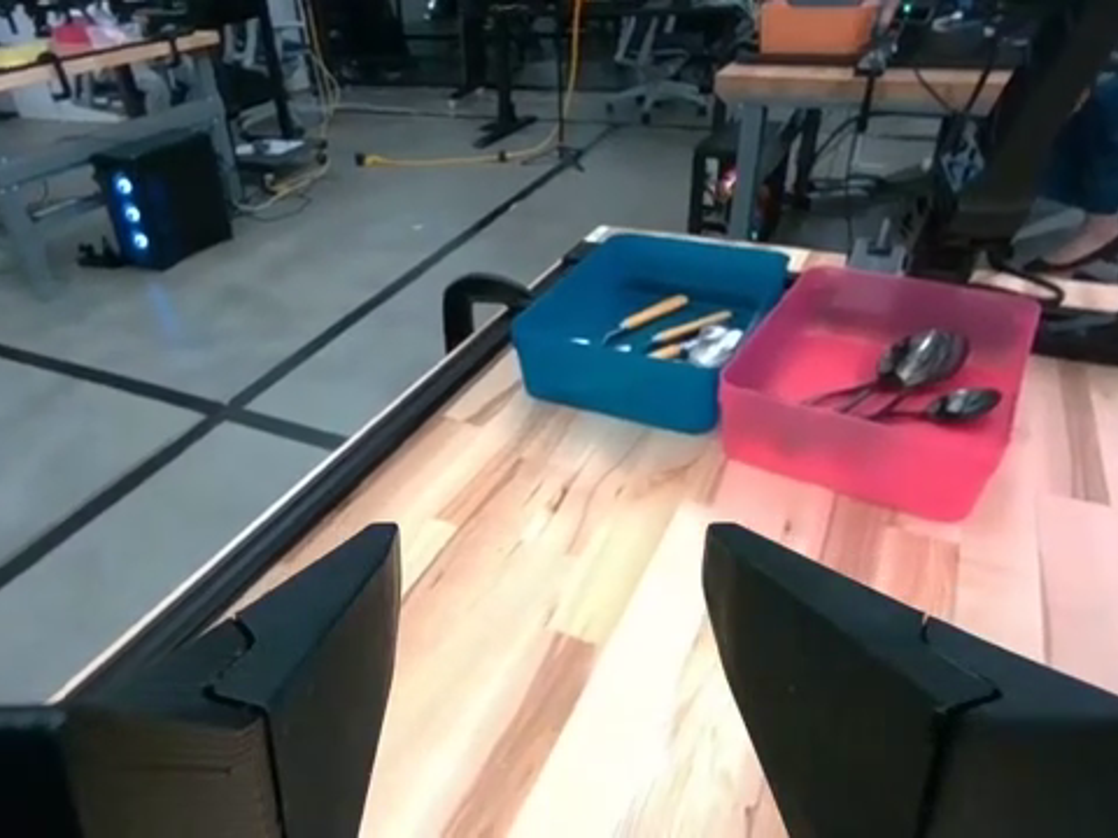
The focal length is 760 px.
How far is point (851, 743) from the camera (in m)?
0.07
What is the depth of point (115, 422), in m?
2.26
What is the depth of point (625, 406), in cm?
61.5
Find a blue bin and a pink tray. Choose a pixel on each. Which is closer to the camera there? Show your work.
Blue bin: pixel (602, 380), depth ≈ 61.5 cm
Pink tray: pixel (918, 466), depth ≈ 48.3 cm
Compare the depths: 48.3 < 61.5
Closer: pink tray
